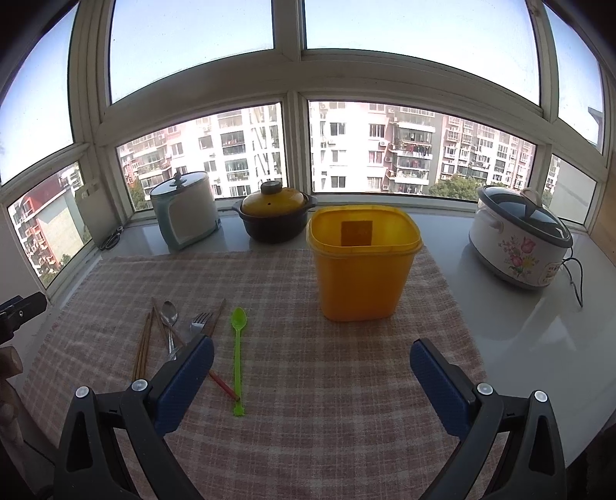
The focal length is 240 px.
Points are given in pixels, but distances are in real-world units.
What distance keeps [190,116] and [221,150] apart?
0.487 ft

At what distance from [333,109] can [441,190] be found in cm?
42.6

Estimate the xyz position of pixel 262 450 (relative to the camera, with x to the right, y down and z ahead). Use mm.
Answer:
(-54, 206, 206)

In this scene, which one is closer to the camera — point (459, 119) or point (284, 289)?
point (284, 289)

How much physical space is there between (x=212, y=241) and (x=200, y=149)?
1.035 feet

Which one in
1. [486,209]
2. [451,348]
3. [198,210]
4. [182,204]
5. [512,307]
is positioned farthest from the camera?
[198,210]

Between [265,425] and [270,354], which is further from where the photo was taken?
[270,354]

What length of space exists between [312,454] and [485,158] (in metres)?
0.890

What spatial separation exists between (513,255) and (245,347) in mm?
511

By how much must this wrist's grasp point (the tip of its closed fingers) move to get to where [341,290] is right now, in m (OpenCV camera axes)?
(0.039, -0.007, 0.174)

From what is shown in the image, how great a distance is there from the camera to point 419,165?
2.025ft

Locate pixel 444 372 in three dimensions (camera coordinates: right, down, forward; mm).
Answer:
(53, 41, 76)

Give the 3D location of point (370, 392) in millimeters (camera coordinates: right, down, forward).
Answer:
(75, 155, 260)

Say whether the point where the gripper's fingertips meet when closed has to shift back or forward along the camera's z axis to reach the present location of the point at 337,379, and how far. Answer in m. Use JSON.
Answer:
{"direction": "forward", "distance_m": 0.149}

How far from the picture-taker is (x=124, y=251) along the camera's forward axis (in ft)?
1.836

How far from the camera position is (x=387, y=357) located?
11.71 inches

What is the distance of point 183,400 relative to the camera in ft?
0.237

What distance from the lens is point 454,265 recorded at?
0.443 meters

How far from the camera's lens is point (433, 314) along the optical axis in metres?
0.348

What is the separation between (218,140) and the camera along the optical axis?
59.0 cm

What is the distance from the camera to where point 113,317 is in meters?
0.357

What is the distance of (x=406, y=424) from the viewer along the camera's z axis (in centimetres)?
21.9

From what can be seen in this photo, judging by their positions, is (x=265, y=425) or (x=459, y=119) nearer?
(x=265, y=425)

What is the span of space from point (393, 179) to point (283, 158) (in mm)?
334

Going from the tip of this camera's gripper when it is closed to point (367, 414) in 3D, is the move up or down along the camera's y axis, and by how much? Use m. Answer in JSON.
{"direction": "down", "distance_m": 0.137}

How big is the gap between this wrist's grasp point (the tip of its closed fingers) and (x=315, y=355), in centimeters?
19.9

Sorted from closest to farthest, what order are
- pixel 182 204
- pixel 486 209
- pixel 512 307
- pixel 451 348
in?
pixel 451 348 → pixel 512 307 → pixel 486 209 → pixel 182 204
